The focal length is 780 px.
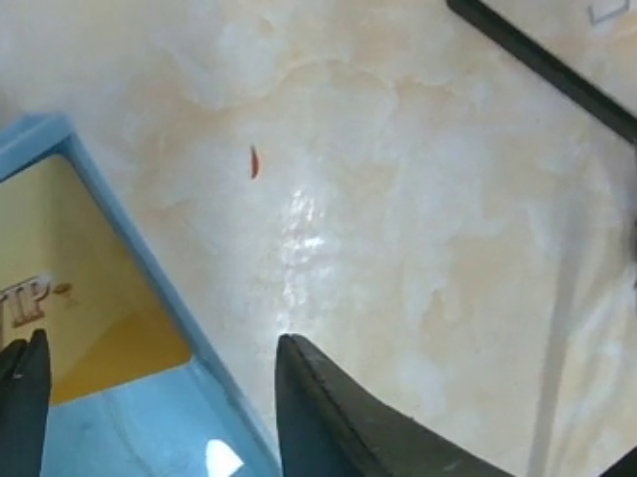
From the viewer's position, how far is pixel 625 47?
26.2 centimetres

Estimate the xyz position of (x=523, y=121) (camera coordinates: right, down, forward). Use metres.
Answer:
(0.060, -0.036, 0.253)

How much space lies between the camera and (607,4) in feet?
0.842

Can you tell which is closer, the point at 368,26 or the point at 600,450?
the point at 368,26

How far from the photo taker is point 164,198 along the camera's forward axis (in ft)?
0.702

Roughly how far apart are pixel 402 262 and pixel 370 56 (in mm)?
63

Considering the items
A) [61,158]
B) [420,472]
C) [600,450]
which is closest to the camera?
[420,472]

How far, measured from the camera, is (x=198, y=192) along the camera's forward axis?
218 mm

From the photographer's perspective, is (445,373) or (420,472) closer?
(420,472)

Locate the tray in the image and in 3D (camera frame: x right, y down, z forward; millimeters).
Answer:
(124, 234), at (-39, -1, 152)

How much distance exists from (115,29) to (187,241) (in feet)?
0.202

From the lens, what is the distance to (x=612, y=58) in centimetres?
26.1

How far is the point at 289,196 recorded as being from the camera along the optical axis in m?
0.229

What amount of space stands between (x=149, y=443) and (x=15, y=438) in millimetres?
121

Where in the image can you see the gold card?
[4,311]

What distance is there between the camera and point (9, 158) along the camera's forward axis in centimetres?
12.5

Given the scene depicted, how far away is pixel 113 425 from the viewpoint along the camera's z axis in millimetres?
217

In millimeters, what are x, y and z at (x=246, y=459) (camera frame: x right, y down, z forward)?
(-22, 68, 236)

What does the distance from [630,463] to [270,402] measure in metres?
0.111
